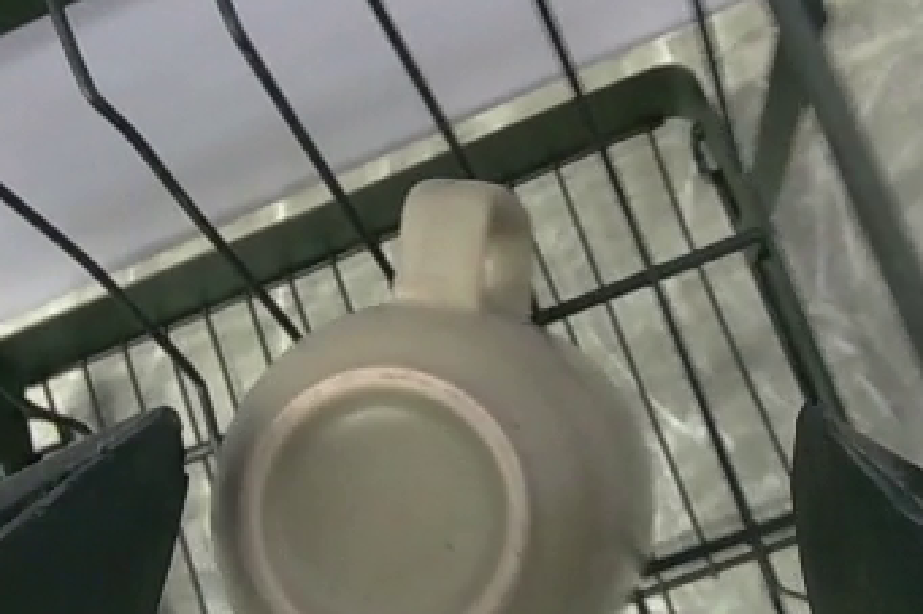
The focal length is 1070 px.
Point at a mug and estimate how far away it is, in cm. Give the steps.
Position in the image: (434, 523)
Edges: (291, 349), (615, 611)
Span in the image = √((615 - 291)² + (611 - 349)²) = 417 px
Physical span ≈ 5.5 cm
Distance from the camera = focal length · physical span / span in the image = 1070 · 5.5 / 417 = 14.1 cm
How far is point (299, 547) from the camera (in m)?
0.132
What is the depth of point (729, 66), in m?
0.396
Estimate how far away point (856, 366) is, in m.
0.373
